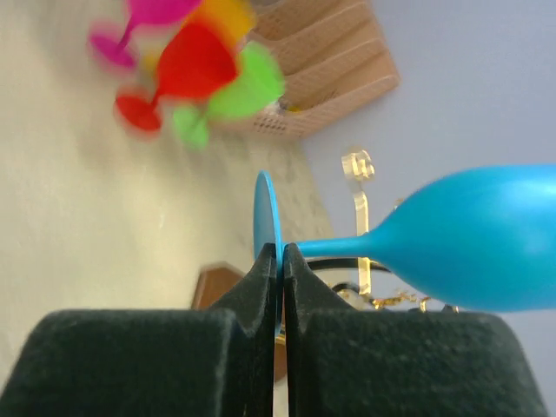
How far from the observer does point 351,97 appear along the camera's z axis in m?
0.702

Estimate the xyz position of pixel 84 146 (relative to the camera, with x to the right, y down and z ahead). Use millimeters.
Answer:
(-246, -82, 417)

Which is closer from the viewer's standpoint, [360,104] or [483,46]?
[483,46]

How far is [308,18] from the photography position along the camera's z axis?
0.793 m

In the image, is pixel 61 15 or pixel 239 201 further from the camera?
pixel 239 201

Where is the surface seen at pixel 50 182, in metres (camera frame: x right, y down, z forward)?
(-0.258, -0.033, 0.373)

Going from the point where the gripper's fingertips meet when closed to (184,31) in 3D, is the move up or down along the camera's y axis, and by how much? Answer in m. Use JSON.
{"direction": "up", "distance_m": 0.228}

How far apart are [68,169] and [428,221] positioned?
40.0cm

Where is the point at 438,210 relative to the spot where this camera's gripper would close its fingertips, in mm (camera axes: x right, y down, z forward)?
(71, -17, 4)

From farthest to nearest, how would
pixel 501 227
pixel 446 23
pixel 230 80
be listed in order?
pixel 446 23
pixel 230 80
pixel 501 227

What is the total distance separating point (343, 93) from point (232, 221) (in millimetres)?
416

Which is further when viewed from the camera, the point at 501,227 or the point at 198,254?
the point at 198,254

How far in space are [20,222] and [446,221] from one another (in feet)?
1.265

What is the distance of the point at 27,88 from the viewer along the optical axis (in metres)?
0.387

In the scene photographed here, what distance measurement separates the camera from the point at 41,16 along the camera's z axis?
43.0 cm

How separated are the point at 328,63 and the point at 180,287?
20.63 inches

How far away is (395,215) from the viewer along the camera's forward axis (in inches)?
6.46

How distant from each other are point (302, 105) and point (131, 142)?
0.474 metres

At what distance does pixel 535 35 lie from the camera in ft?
1.948

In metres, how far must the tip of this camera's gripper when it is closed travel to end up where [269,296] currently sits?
0.058

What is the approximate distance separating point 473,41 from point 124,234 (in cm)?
70.1

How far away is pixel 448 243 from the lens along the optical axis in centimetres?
14.9

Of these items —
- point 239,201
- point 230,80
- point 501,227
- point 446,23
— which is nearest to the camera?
point 501,227

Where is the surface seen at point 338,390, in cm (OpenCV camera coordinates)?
(0.5, 1.6, 3.0)

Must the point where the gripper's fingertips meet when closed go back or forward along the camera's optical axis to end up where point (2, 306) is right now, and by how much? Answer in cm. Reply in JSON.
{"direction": "forward", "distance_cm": 15.6}

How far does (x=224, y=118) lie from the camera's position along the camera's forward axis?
0.516m

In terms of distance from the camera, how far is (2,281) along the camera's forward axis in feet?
1.022
